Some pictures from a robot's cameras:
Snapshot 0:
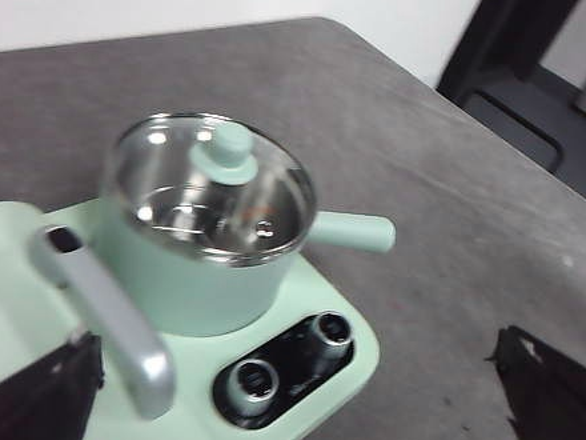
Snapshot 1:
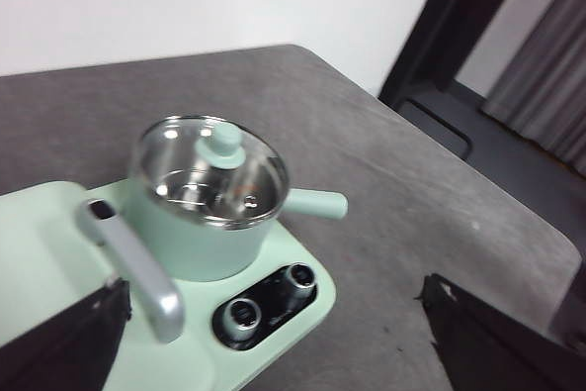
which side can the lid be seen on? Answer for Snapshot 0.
left
